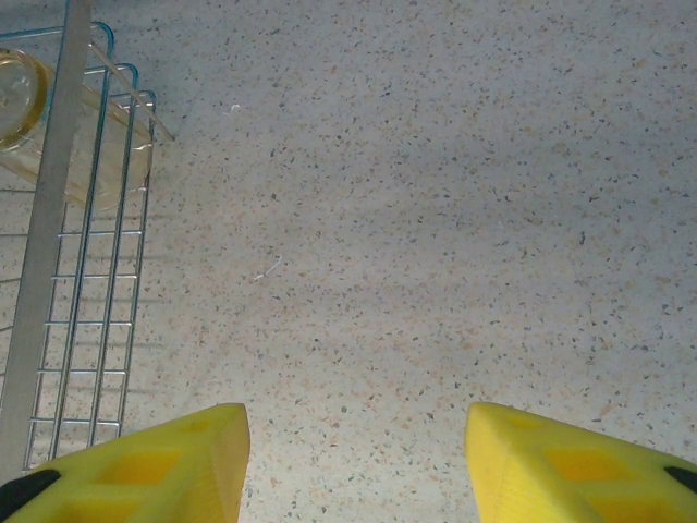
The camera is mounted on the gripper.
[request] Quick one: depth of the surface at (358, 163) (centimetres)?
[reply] 27.8 centimetres.
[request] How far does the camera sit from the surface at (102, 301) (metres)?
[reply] 0.302 metres.
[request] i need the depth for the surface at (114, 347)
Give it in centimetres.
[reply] 29.3 centimetres.
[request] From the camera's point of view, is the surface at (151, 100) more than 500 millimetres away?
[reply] No.
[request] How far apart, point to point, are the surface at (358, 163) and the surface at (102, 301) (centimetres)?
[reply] 20.5 centimetres.
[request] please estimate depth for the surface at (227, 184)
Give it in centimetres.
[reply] 29.7 centimetres.
